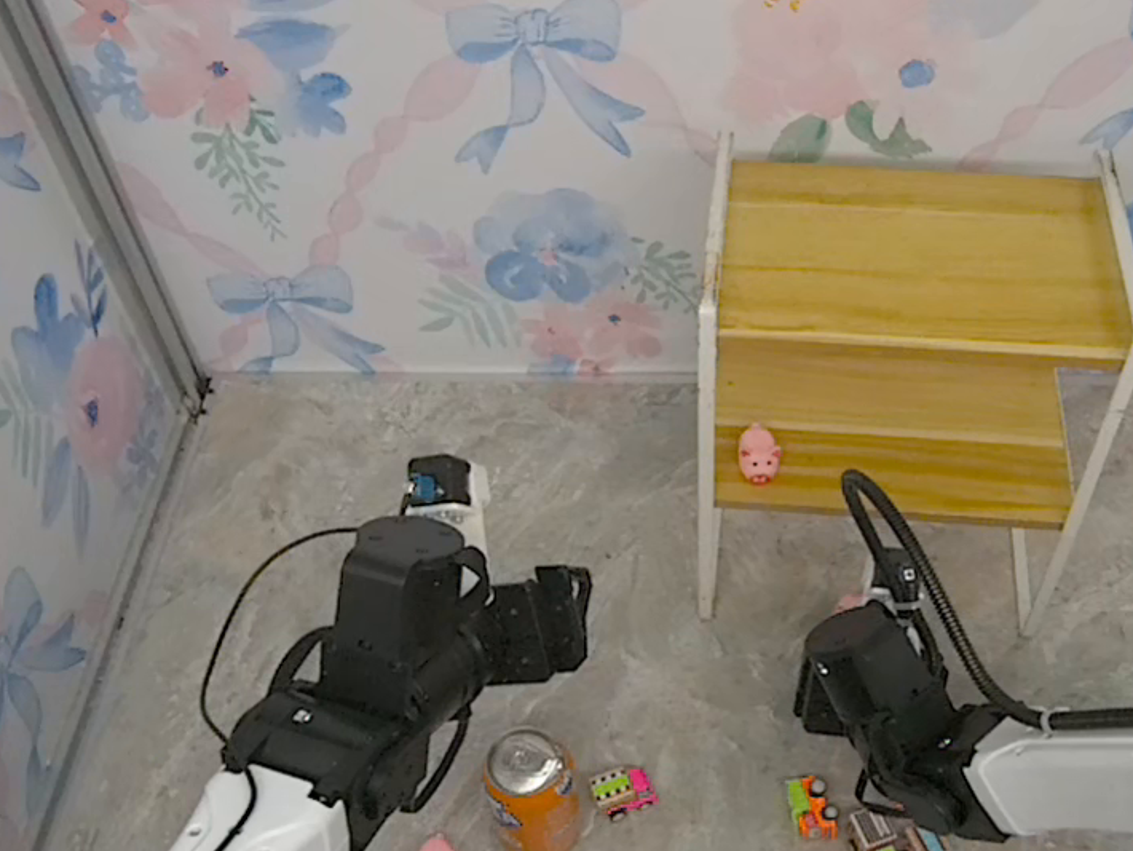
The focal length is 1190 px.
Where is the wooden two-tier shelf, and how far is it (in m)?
(894, 340), 0.798 m
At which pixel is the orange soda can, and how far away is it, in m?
(530, 791), 0.834 m
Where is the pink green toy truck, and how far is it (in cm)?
(627, 789), 91.8 cm
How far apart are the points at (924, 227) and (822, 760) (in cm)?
42.8
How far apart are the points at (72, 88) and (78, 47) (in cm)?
3.4
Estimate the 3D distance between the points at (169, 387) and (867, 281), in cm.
77.3
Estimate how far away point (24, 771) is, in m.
0.98
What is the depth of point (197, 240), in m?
1.14
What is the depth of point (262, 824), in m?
0.53
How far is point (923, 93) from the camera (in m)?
1.02
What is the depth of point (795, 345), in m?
0.80
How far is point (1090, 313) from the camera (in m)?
0.83
